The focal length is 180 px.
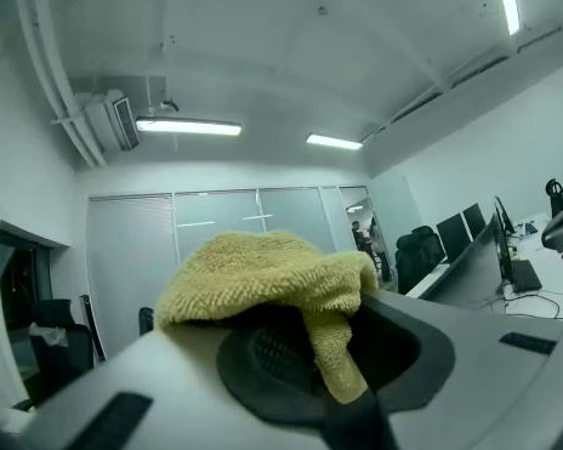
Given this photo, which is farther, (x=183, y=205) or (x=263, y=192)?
(x=263, y=192)

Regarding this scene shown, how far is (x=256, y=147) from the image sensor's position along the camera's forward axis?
301.7 cm

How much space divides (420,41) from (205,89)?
3.159 metres

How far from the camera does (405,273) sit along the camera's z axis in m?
1.620

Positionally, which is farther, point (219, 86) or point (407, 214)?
point (407, 214)

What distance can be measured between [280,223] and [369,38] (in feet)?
9.756

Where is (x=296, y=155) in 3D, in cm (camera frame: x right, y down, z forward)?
(25.8, -131.5, 332.9)

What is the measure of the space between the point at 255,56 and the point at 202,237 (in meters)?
2.409

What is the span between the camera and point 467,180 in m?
2.101

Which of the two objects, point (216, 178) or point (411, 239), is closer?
point (411, 239)

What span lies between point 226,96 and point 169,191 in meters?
1.583

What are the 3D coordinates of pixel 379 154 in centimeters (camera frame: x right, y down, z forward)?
(230.7, -168.1, 374.5)

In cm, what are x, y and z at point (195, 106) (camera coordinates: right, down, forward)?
(-140.9, -175.8, 245.9)

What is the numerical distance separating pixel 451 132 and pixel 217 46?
4.037m

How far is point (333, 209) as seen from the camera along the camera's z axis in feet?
11.100

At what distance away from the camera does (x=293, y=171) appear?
3.215 metres

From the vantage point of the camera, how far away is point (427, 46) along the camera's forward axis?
1314 millimetres

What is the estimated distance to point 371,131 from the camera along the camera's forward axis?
11.775 feet

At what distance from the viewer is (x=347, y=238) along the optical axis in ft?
10.993

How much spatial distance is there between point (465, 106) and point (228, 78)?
4013 millimetres

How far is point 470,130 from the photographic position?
1.858 metres
